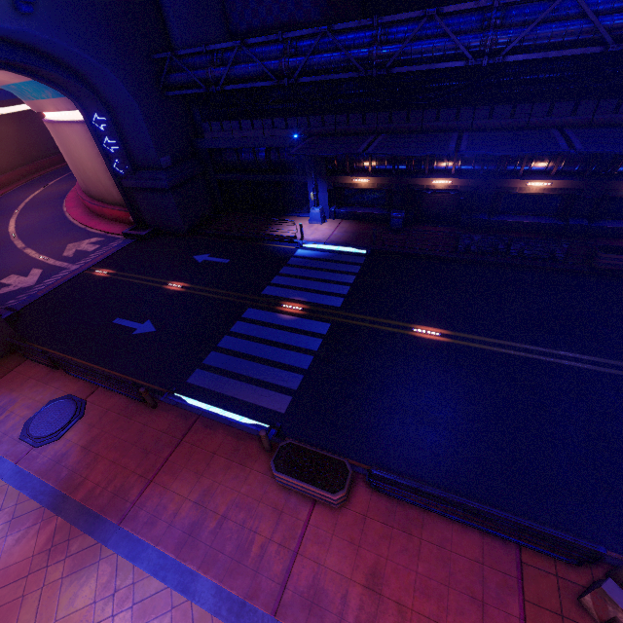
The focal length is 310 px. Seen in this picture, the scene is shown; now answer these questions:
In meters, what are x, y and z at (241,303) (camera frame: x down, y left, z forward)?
(-0.44, 3.72, 16.64)

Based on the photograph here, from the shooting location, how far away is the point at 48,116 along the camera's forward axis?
88.1 feet

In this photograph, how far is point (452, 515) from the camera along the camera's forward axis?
811 centimetres

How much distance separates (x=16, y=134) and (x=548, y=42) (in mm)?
64074

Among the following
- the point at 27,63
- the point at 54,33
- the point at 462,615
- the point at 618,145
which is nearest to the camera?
the point at 462,615

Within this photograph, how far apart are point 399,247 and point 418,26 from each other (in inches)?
403

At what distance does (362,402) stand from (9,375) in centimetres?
1563

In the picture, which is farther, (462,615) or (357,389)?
(357,389)

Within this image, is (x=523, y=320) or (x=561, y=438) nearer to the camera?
(x=561, y=438)

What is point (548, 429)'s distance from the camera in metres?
9.80

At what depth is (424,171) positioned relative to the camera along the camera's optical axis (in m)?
19.9

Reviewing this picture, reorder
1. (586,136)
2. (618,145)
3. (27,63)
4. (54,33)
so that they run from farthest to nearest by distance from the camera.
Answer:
(27,63) → (54,33) → (586,136) → (618,145)

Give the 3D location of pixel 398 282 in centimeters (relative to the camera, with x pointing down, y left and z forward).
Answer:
(-153, -465, 1661)

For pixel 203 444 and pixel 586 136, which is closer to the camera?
pixel 203 444

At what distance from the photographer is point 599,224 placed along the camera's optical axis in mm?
17391

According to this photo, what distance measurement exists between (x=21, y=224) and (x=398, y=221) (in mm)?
35475

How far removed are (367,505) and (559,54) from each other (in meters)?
18.9

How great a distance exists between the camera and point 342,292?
54.0 ft

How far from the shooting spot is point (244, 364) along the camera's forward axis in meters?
13.2

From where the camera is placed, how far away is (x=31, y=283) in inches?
819

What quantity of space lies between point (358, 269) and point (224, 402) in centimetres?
1047

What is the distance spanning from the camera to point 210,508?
349 inches

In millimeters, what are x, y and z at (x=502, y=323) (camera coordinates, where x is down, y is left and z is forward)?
(528, -8304, 13523)
